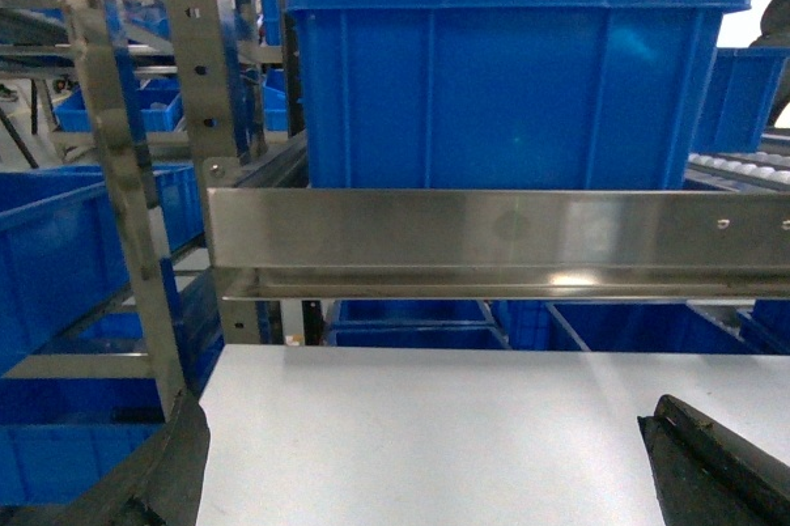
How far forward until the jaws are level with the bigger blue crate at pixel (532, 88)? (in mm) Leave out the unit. 379
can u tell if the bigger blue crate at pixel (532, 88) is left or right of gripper right
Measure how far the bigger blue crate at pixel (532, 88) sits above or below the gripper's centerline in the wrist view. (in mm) up by 4
